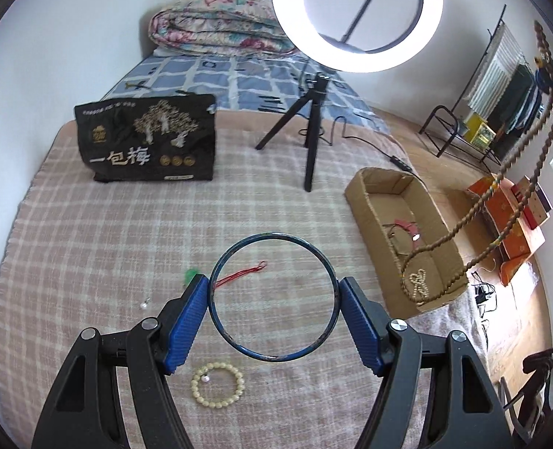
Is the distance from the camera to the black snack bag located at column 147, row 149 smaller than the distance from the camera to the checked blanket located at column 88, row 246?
Nope

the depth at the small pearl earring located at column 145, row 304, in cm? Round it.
23 cm

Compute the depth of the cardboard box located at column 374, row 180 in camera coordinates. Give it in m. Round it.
0.40 m

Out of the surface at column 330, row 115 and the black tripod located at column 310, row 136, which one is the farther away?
The surface at column 330, row 115

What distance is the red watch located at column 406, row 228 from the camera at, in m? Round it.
0.32 m

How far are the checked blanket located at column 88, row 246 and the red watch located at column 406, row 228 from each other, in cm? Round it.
49 cm

